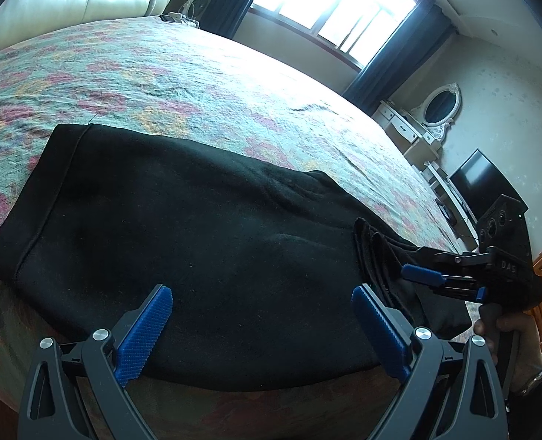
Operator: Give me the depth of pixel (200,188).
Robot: That's 170 millimeters.
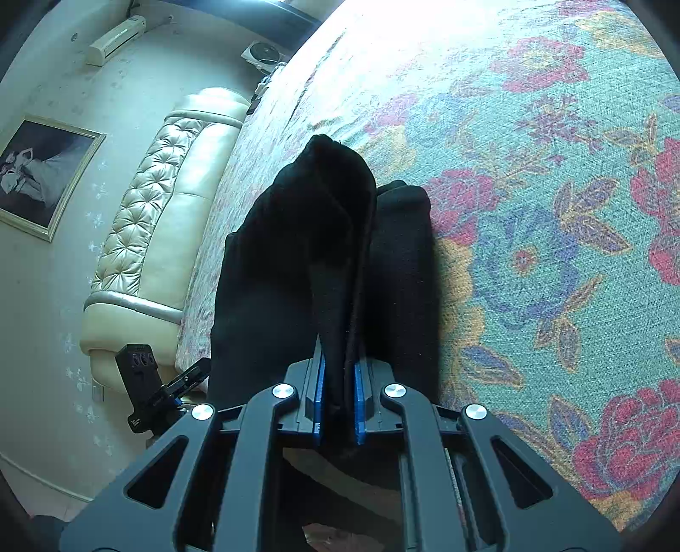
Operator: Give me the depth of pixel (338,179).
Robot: That's 125 millimeters.
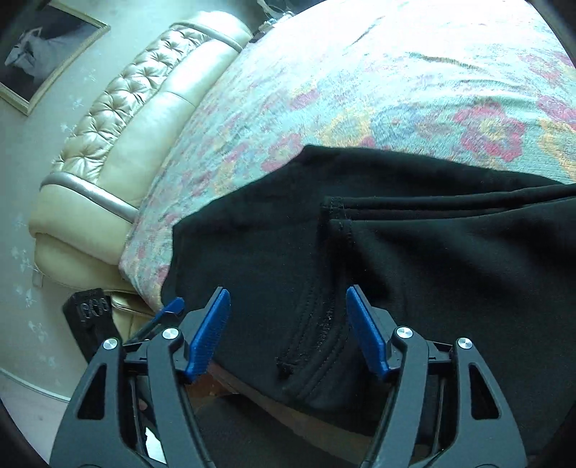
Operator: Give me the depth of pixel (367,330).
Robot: That's 85 millimeters.
